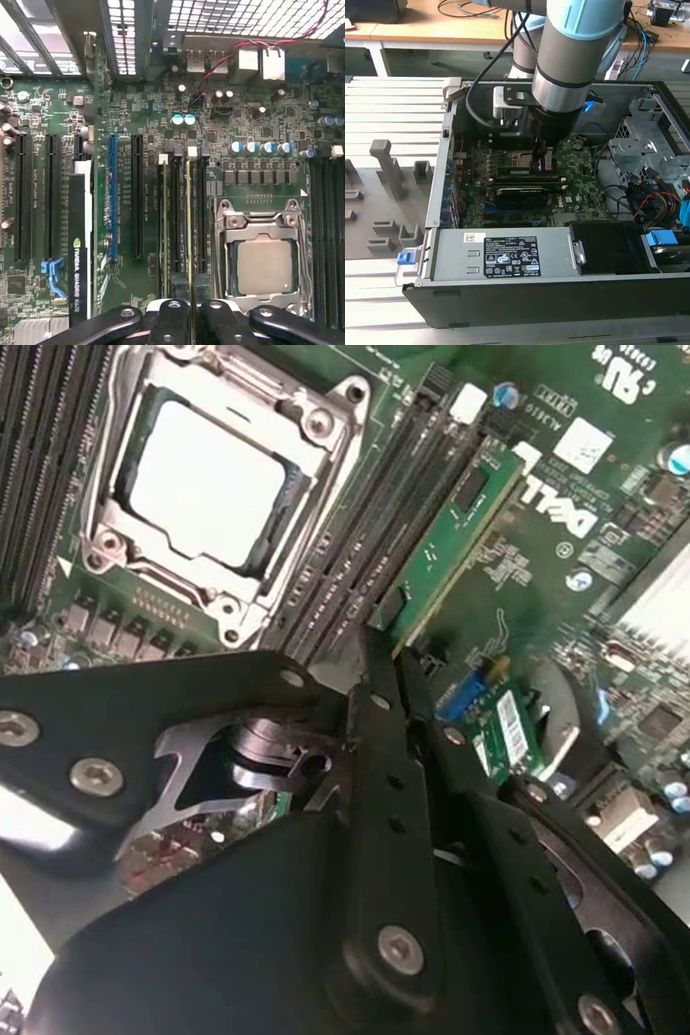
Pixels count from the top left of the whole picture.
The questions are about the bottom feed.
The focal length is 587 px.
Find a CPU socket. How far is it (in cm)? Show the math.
Position in the image: (212, 481)
Edges: (99, 462), (325, 519)
Size in the image = √((325 − 99)² + (519 − 462)²) = 233 px
True size ≈ 7.7 cm
Distance from the camera = focal length × true size / size in the image = 587 × 7.7 / 233 = 19.4 cm
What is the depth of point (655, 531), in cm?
18.3
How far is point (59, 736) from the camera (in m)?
0.077
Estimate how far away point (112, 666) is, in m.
0.094
